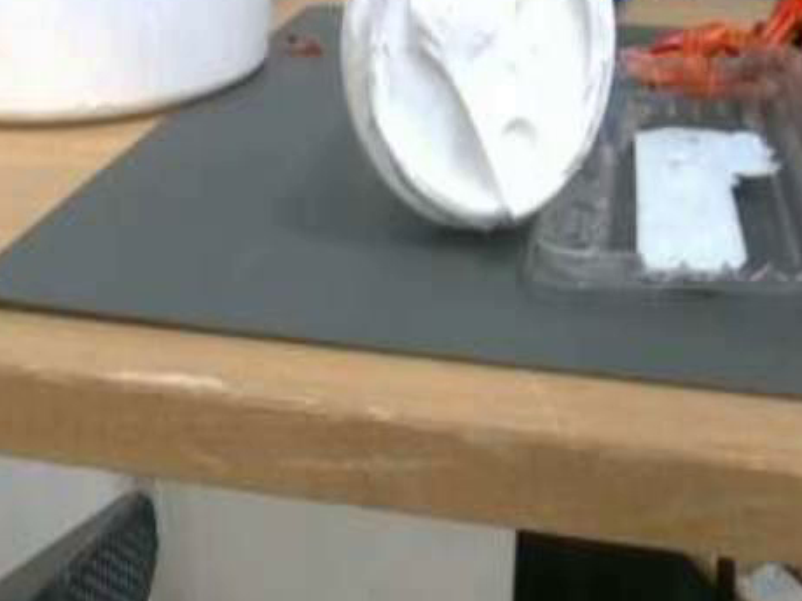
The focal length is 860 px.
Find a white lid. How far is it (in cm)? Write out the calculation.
Location: (481, 34)
Edges: (343, 37), (614, 37)
Size in the image = 614 - 343 = 271 px
Actual size ~ 8.5 cm
Distance from the camera = focal length * actual size / size in the image = 860 * 8.5 / 271 = 27.0 cm
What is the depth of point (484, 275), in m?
0.271
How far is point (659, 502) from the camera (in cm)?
20.8
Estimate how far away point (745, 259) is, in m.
0.264
